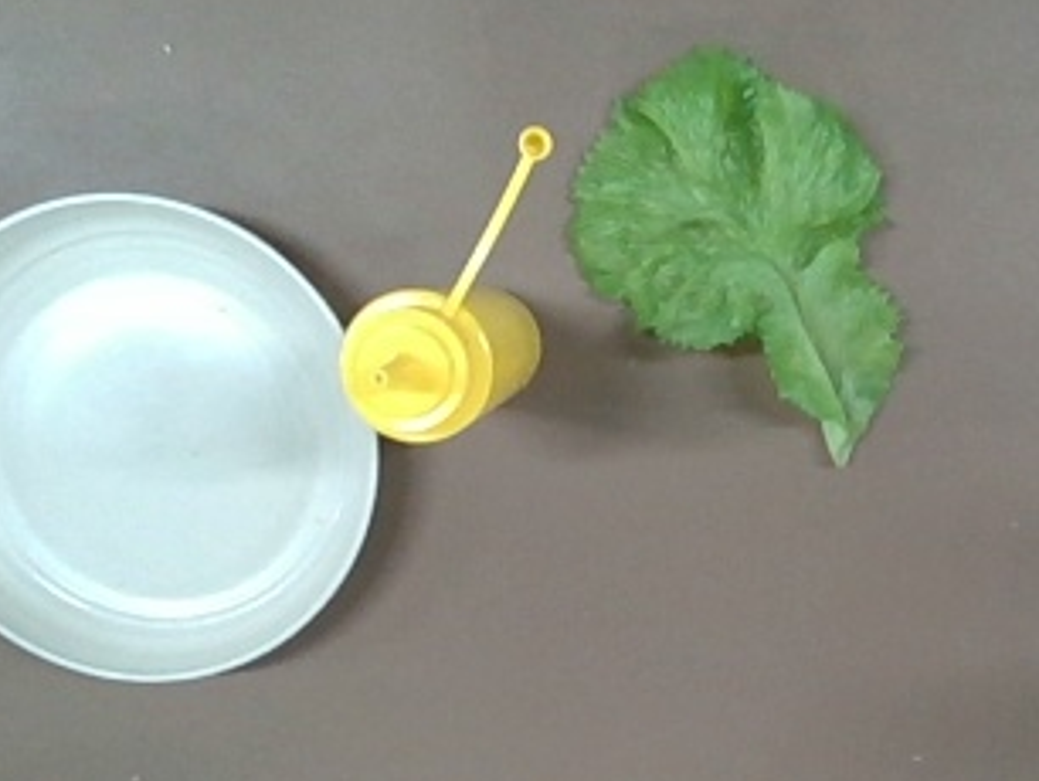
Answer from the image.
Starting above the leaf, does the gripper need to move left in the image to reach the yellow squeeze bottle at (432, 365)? Yes
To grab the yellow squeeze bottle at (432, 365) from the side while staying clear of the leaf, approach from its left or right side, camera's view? Left
